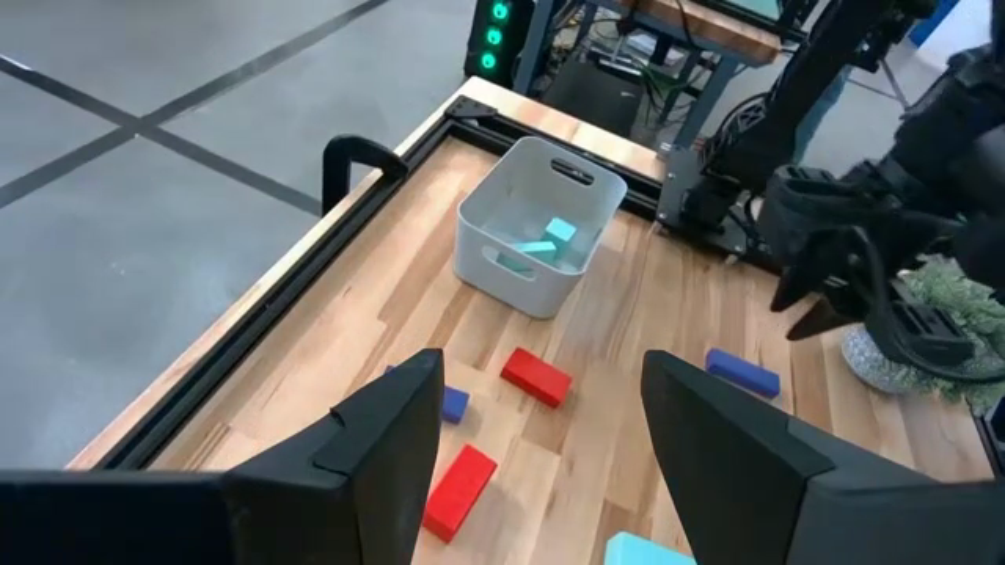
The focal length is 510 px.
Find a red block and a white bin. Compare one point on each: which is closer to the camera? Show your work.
Red block: at (459, 488), depth ≈ 37.0 cm
White bin: at (542, 185), depth ≈ 62.9 cm
Depths: 37.0 < 62.9
Closer: red block
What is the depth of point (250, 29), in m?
2.437
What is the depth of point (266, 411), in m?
0.400
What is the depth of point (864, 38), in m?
0.470
